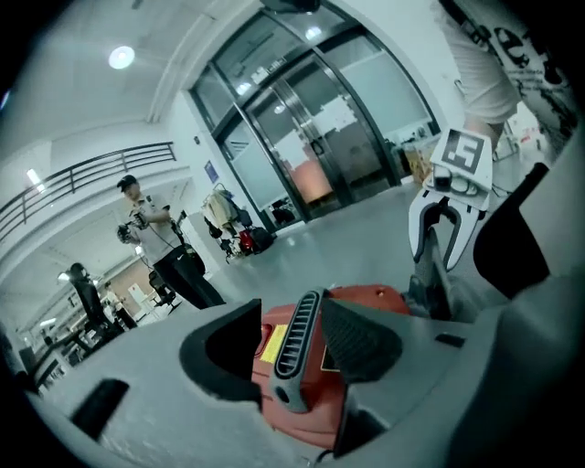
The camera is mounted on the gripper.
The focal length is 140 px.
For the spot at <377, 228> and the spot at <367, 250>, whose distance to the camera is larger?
the spot at <377, 228>
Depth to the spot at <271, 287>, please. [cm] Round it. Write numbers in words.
one hundred nineteen centimetres
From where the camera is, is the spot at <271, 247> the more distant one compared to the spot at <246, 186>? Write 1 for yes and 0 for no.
0
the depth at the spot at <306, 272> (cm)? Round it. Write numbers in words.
one hundred twelve centimetres
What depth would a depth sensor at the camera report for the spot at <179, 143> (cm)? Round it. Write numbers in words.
two hundred fifty-nine centimetres
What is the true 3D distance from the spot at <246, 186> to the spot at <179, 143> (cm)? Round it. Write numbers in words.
two hundred thirty-three centimetres
